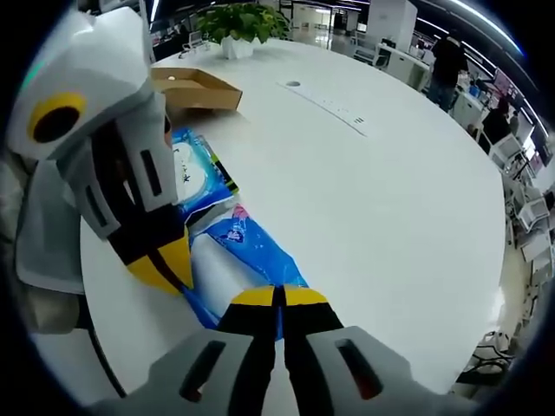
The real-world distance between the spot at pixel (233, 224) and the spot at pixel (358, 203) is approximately 6.1 in.
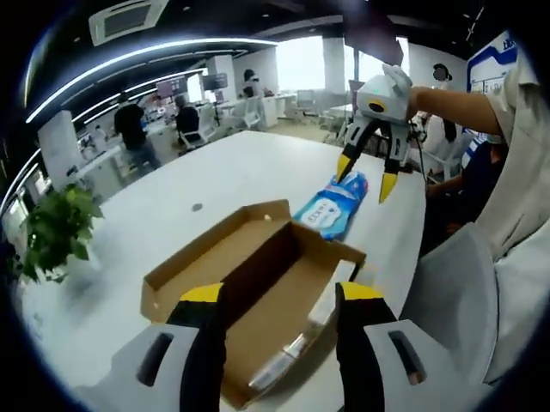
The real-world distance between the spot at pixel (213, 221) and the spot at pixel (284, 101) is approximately 189.4 in.
